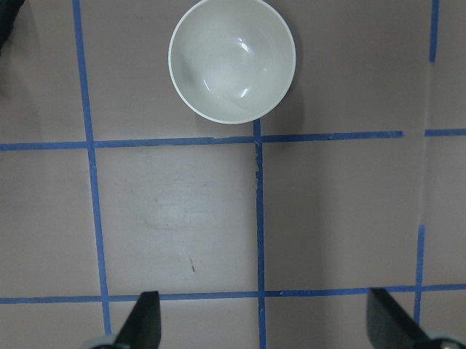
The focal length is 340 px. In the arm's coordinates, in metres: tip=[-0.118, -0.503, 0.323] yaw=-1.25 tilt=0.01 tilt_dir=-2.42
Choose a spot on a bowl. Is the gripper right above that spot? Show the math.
Bowl: at (231, 54)
Going straight down, the gripper lands at: (244, 187)
Error right in the picture ≈ -0.014 m
Error up in the picture ≈ 0.187 m
Picture right, in the arm's axes = (cos(yaw), sin(yaw)) = (cos(-1.25), sin(-1.25)) = (0.315, -0.949)
Picture up, in the arm's axes = (-sin(yaw), cos(yaw)) = (0.949, 0.315)
Move = error right × picture right + error up × picture up = -0.014 × (0.315, -0.949) + 0.187 × (0.949, 0.315) = (0.173, 0.072) m
Target = tip + move = (-0.118, -0.503) + (0.173, 0.072) = (0.055, -0.431) m
Length of the move = √(0.173² + 0.072²) = 0.187 m
Lined up (within 0.02 m)? 0.187 ≥ 0.02, so no
